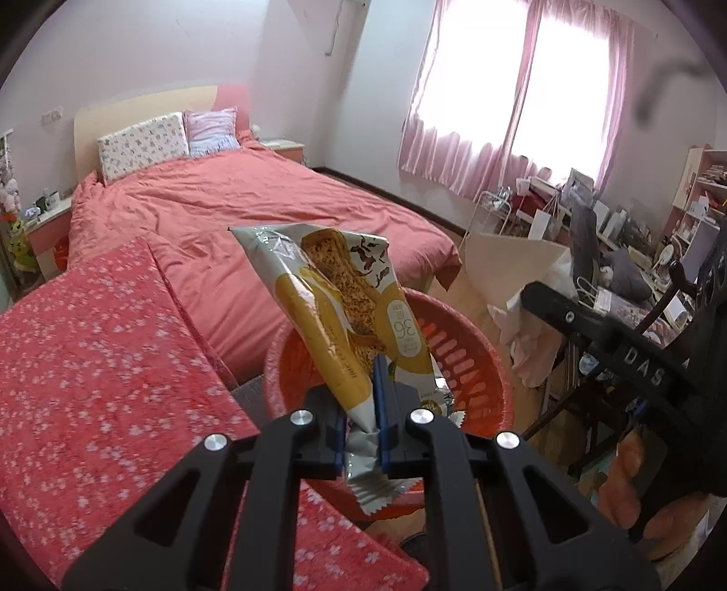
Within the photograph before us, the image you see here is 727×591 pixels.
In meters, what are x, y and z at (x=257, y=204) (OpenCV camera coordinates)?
(-0.444, -0.398, 1.076)

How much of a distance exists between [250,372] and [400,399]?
55.8 cm

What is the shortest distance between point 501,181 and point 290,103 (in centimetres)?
203.8

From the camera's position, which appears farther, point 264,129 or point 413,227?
point 264,129

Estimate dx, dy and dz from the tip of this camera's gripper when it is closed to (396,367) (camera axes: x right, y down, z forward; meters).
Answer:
(0.017, -0.001, 0.005)

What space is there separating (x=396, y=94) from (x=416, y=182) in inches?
35.79

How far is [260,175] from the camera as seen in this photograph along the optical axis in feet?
4.42

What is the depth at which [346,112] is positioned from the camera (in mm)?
2501

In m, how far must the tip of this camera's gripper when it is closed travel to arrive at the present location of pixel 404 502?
0.14

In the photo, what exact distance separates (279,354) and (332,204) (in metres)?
1.02

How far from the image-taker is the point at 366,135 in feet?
8.22

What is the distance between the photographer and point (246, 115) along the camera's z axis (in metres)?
1.80

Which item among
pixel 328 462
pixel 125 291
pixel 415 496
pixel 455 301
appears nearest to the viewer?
pixel 328 462

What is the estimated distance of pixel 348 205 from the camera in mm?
1189

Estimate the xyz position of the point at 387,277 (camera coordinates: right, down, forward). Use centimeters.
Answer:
(1.3, -1.1, 14.6)

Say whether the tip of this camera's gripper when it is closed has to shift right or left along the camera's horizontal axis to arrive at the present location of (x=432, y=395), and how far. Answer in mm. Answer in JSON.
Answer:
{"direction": "right", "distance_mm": 36}

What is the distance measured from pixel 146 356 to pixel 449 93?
2554mm

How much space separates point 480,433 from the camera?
0.922 feet

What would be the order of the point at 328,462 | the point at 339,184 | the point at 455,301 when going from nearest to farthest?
the point at 328,462, the point at 339,184, the point at 455,301

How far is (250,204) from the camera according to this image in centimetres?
107.0

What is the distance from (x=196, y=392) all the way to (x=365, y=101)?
2973 millimetres

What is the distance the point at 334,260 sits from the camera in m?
0.13

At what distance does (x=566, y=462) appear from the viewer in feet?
2.72

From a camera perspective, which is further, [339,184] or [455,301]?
[455,301]

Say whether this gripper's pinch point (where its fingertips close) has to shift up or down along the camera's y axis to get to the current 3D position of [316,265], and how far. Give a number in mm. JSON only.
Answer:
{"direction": "up", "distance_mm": 50}

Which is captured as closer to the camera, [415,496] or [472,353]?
[415,496]

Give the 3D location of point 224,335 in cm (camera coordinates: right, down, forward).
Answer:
(-30.0, 7.9, 55.2)
